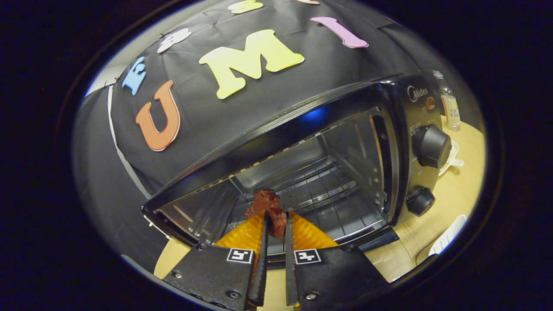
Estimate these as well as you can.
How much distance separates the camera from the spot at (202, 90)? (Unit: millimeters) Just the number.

394

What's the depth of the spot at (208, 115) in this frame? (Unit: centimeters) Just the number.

42.5

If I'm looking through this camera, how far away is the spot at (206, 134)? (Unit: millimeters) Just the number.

446

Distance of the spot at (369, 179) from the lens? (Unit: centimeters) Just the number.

14.0

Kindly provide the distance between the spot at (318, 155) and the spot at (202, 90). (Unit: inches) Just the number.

18.6

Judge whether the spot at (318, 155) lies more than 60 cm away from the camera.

no

